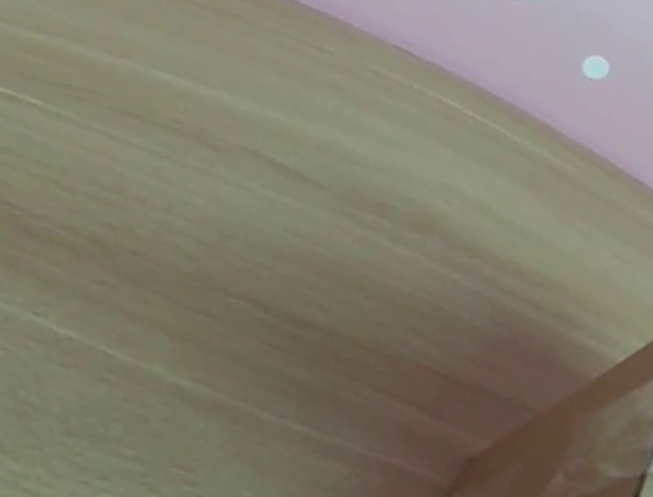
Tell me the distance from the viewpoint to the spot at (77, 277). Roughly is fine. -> around 0.32 m
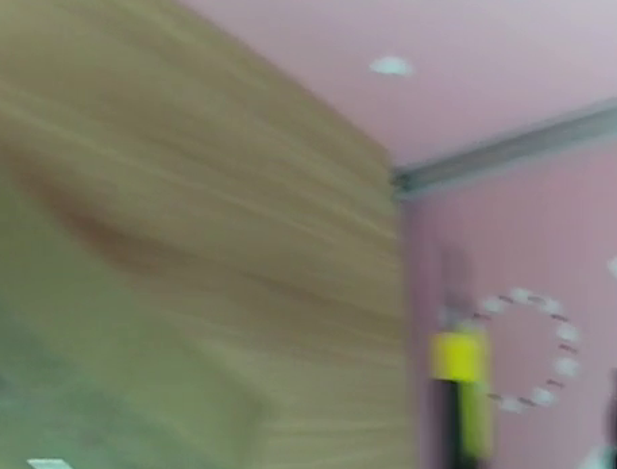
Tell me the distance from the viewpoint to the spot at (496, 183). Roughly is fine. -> around 0.83 m
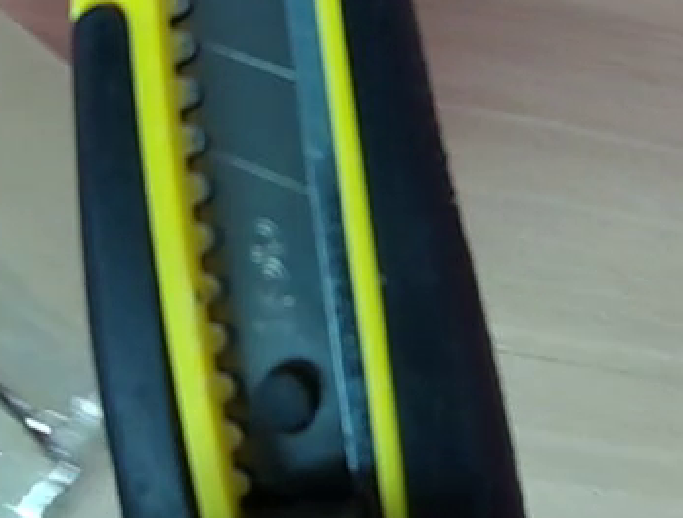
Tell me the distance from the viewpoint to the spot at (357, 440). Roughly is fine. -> around 0.07 m
